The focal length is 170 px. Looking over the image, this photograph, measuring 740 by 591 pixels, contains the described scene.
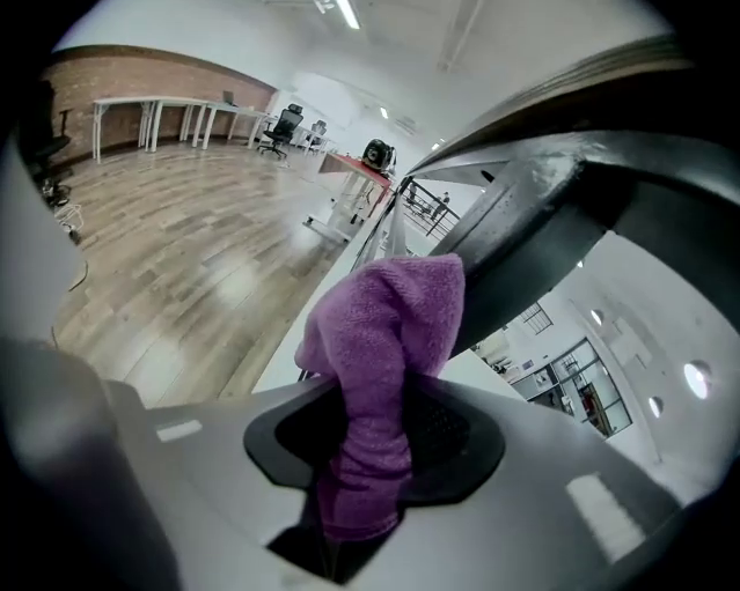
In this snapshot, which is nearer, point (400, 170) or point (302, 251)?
point (302, 251)

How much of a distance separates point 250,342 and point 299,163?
14.748 feet

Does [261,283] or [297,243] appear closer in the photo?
[261,283]

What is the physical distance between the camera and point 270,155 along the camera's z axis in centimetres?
283.0

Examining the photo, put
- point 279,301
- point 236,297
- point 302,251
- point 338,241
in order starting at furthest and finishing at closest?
point 338,241 > point 302,251 > point 279,301 > point 236,297

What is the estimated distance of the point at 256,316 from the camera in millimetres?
841

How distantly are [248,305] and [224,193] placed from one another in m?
1.44

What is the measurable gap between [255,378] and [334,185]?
394.3 cm

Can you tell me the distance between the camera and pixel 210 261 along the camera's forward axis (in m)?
0.85

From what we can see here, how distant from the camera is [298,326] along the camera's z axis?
842 mm

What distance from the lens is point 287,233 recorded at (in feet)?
4.83

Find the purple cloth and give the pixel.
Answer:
[393, 335]

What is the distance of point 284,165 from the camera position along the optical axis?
274.8 centimetres

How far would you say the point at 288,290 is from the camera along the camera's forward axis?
1.07 metres

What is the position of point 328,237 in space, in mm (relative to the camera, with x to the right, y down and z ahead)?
(-451, -623, 1792)

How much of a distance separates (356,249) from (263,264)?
867 mm

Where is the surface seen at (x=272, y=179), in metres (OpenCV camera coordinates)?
(-1.441, -1.694, 2.074)

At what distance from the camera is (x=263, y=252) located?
1158 millimetres
